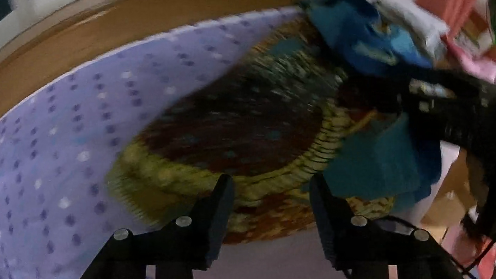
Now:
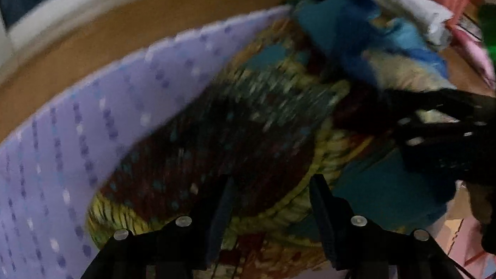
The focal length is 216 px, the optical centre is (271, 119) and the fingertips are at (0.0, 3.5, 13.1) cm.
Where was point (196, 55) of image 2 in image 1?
[217, 42]
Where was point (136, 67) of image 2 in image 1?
[159, 45]
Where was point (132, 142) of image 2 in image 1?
[156, 110]
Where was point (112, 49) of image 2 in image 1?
[134, 29]
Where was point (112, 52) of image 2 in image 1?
[135, 31]
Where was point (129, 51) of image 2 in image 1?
[151, 32]
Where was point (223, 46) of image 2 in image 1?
[242, 36]
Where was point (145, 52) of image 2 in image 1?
[167, 34]
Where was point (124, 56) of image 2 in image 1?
[146, 36]
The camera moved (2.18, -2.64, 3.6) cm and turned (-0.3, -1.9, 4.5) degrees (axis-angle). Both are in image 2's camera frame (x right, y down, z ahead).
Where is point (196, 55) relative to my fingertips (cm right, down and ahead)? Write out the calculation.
Match in image 1: (217, 42)
Lens distortion: small
With the camera's turn undone = (217, 42) rotated by (0.3, 1.9, -4.5) degrees = (219, 46)
Shift in x = 219 - 196 = 23 px
Pixels from centre = 219 - 271 = -52 px
Depth = (focal length · move right - pixels from centre · move ahead) / shift = (216 · 2.18 - (-52) · 3.6) / 23 = (470.88 - (-187.2)) / 23 = 658.08 / 23 = 28.6 cm
Right of the camera ≈ -10.7 cm
Down from the camera ≈ -9.1 cm
Offset = (right, down, depth) - fingertips = (-10.7, -9.1, 28.6) - (0.0, 3.5, 13.1) = (-10.7, -12.6, 15.5) cm
Between the fingers? no
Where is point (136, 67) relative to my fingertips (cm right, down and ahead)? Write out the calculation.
Match in image 1: (159, 45)
Lens distortion: too large to triangulate
Depth by eye ≈ 25.7 cm
Right of the camera ≈ -19.2 cm
Down from the camera ≈ -7.4 cm
Offset = (right, down, depth) - fingertips = (-19.2, -7.4, 25.7) - (0.0, 3.5, 13.1) = (-19.2, -10.9, 12.6) cm
Between the fingers? no
